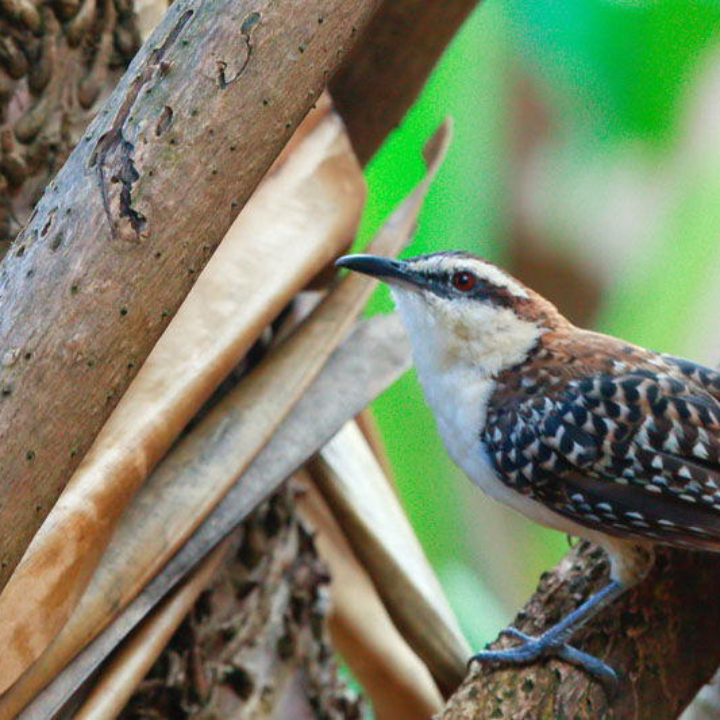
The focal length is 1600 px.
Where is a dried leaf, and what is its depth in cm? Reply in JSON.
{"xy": [214, 455], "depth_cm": 38.0}
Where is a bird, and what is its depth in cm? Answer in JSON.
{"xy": [611, 430], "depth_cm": 39.6}
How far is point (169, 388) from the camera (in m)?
0.37
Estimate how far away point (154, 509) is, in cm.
36.9
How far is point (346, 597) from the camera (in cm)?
45.3
